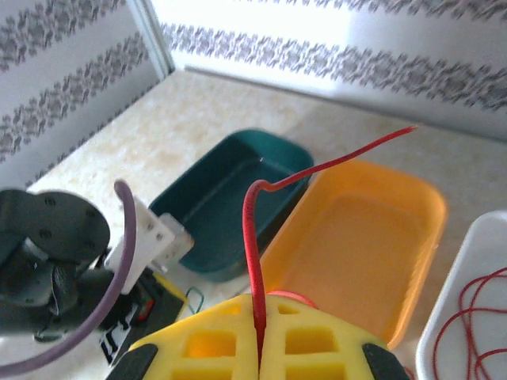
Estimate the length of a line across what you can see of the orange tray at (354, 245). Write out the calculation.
Real span ≈ 16.2 cm
Opposite edges: (292, 211), (426, 273)
Span in pixels = √((426 - 292)² + (273 - 211)²) = 148 px
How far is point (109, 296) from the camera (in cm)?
17.3
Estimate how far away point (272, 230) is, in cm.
41.5
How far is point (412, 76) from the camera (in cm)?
53.1
